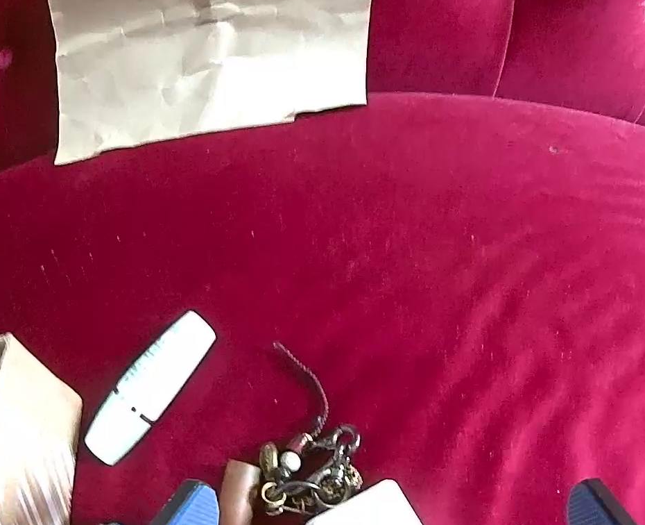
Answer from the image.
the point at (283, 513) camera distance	16.8 cm
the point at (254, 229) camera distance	27.5 cm
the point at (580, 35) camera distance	33.8 cm
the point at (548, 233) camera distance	25.6 cm
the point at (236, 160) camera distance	32.4 cm
